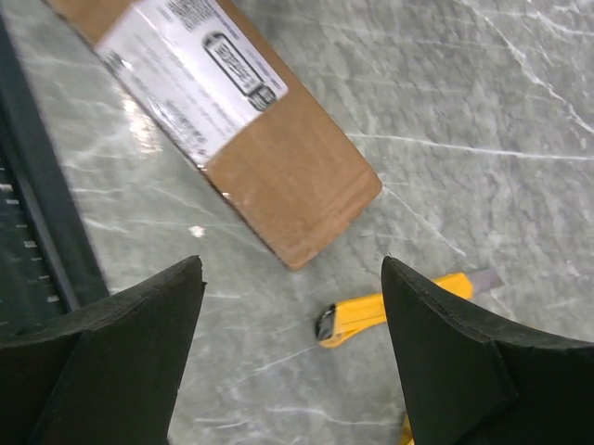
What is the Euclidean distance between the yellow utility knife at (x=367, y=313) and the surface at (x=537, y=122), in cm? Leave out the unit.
20.4
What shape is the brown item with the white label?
A flat rectangle
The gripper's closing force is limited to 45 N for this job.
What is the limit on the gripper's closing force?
The closing force is limited to 45 N.
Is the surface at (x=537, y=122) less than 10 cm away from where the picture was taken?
No.
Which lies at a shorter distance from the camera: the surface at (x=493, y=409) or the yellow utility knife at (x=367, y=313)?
surface at (x=493, y=409)
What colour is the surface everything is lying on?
The surface is grey with white veins.
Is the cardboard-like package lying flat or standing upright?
Flat
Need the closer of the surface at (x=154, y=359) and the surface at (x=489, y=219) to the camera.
surface at (x=154, y=359)
